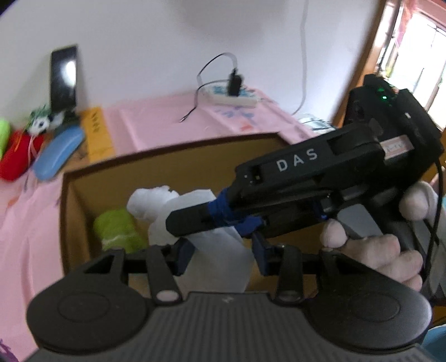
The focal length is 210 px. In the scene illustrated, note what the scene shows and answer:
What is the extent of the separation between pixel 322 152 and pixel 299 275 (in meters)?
0.053

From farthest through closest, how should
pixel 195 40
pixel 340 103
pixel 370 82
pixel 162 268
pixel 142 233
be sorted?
pixel 340 103 → pixel 195 40 → pixel 142 233 → pixel 370 82 → pixel 162 268

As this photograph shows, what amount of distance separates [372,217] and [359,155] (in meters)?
0.058

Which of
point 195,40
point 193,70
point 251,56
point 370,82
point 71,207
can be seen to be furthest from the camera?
point 251,56

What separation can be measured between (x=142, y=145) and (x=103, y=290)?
1.284 ft

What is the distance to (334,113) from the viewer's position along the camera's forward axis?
4.635 feet

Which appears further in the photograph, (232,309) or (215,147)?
(215,147)

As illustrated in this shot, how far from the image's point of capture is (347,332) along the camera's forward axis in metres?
0.039

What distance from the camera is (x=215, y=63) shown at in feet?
1.959

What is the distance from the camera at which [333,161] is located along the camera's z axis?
0.082m

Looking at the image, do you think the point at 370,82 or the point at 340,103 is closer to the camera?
the point at 370,82

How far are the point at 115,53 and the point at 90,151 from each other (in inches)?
10.87

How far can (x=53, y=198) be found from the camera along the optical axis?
254 mm

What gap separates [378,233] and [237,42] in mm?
703

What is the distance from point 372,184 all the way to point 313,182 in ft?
0.149

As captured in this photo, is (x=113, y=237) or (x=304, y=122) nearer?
(x=113, y=237)

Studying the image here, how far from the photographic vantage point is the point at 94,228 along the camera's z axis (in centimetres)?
22.3

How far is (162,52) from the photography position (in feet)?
1.550

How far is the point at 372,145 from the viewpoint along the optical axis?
0.252 ft

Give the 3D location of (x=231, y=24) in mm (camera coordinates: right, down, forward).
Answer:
(4, -514, 514)

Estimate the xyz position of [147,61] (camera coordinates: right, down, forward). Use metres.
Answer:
(-0.228, -0.343, 0.466)

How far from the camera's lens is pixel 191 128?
1.593ft

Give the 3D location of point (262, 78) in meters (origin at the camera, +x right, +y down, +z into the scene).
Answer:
(0.134, -0.439, 0.764)
